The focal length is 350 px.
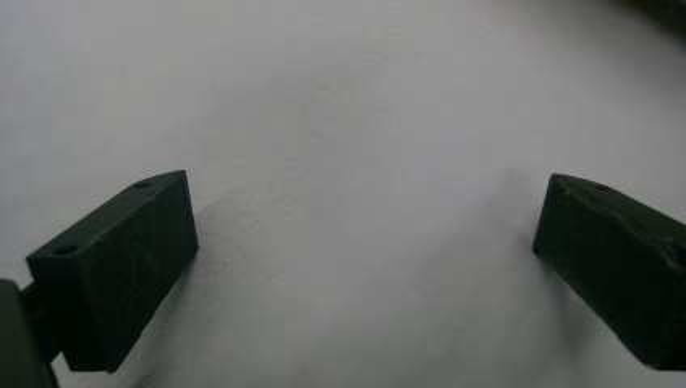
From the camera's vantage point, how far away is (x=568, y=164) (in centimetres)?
11.1

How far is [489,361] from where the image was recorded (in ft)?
0.284

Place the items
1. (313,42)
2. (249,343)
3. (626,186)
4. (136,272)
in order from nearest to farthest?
(136,272) → (249,343) → (626,186) → (313,42)

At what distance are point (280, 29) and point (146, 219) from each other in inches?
3.60

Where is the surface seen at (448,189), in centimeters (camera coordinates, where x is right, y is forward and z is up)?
(3.2, 10.6, 0.1)

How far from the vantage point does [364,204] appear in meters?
0.103

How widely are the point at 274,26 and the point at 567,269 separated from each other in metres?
0.121

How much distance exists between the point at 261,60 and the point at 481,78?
78 mm

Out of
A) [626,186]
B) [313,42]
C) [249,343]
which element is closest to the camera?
[249,343]

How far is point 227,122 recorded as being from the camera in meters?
0.113

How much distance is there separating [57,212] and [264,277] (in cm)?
6.3

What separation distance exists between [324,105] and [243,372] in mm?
81

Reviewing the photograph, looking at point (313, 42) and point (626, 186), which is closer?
point (626, 186)

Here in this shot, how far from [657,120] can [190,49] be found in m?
0.164

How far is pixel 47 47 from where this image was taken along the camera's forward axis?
123 mm

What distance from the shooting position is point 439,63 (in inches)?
4.95

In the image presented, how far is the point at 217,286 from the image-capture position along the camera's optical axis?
92 mm

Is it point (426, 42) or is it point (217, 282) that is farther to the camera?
point (426, 42)

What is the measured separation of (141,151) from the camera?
10.8cm

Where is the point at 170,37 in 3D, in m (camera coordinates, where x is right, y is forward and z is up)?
(-0.063, 0.127, 0.057)

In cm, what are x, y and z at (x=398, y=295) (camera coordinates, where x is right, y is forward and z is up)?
(1.5, 9.3, -2.7)

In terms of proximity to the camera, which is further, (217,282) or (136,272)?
(217,282)

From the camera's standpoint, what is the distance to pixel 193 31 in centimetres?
12.8
